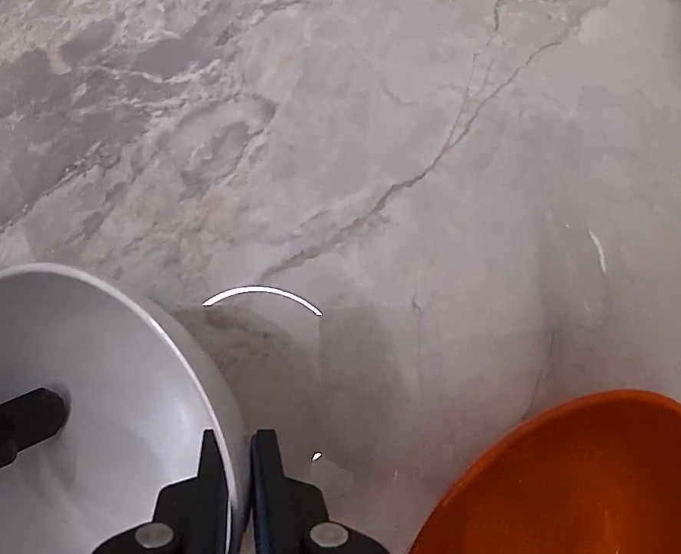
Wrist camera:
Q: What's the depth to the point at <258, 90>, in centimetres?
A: 17.1 cm.
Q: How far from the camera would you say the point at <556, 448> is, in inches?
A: 5.1 in.
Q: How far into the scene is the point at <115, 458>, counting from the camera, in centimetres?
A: 13.7 cm.
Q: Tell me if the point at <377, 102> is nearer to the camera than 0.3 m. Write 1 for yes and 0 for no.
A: 1
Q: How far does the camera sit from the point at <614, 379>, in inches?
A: 5.8 in.
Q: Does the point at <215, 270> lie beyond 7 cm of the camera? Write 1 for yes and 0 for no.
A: 1
